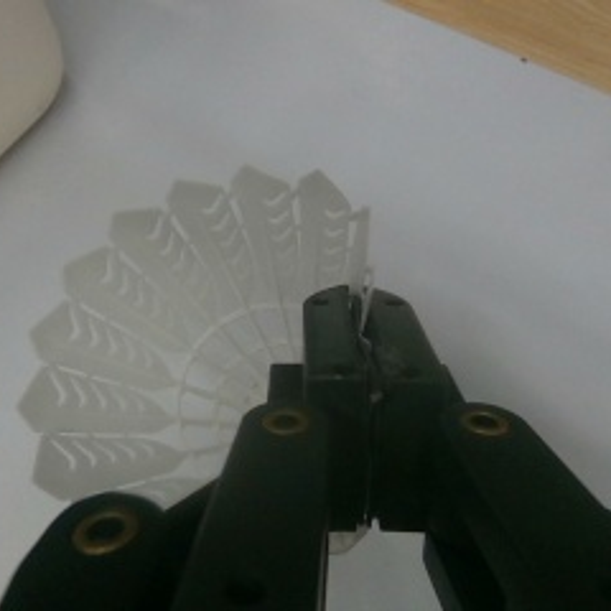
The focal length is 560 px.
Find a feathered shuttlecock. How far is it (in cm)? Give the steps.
Location: (169, 332)
Opposite edges: (49, 490), (283, 185)
Size in the image = √((283 − 49)² + (490 − 185)²) = 384 px
Real size ≈ 12.6 cm
Depth = focal length × real size / size in the image = 560 × 12.6 / 384 = 18.4 cm
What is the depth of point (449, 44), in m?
0.236
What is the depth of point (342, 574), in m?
0.159
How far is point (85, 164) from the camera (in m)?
0.216
